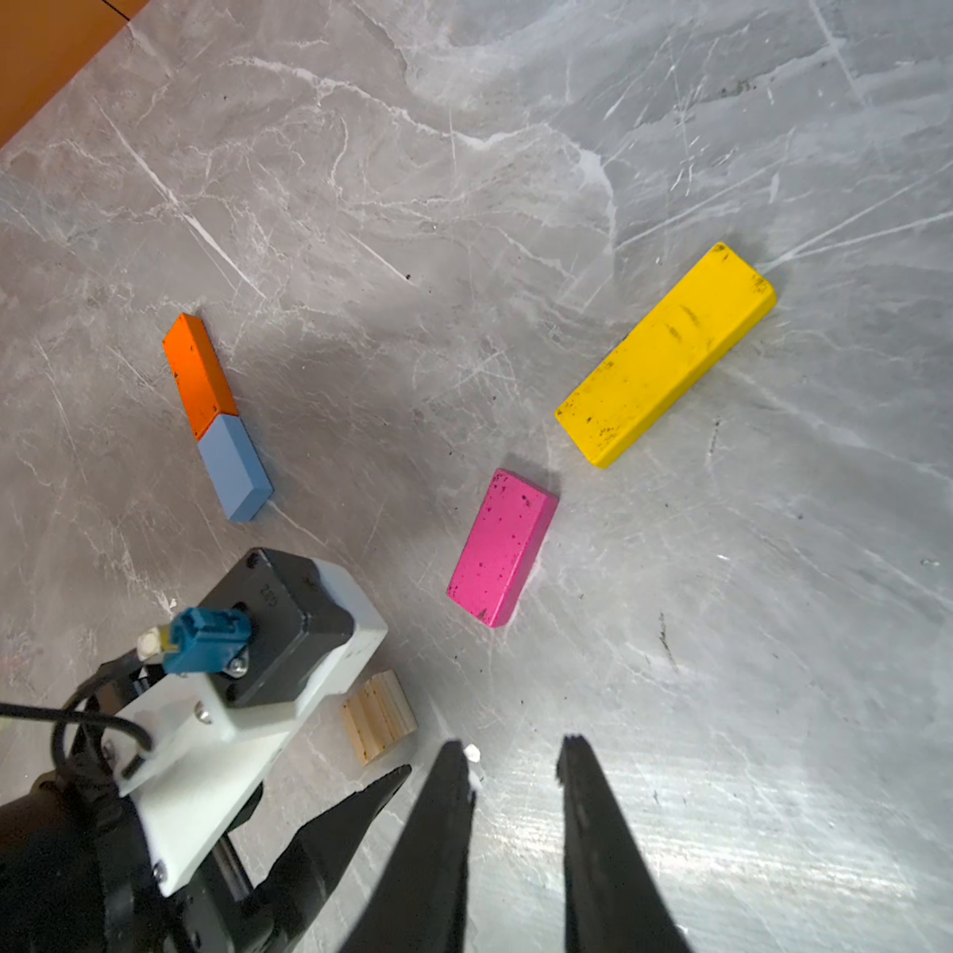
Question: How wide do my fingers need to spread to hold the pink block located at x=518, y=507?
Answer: About 31 millimeters across.

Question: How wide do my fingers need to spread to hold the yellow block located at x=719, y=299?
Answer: About 32 millimeters across.

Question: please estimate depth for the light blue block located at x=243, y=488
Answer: It's about 323 millimeters away.

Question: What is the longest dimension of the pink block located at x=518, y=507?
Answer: Probably 60 millimeters.

